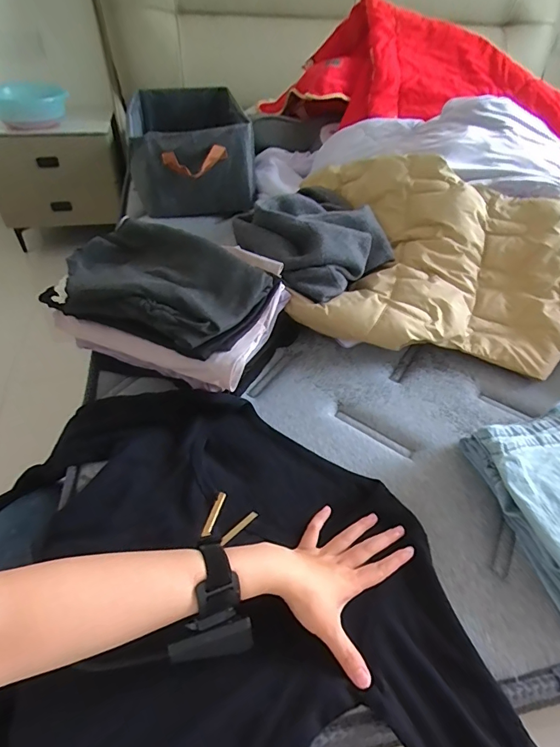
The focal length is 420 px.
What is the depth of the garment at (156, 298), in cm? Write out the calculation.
Edges: (72, 255), (258, 318)
Physical size ≈ 27.4 cm
Size in the image = √((258 - 72)² + (318 - 255)²) = 196 px
Depth = focal length · physical size / size in the image = 420 · 27.4 / 196 = 58.7 cm
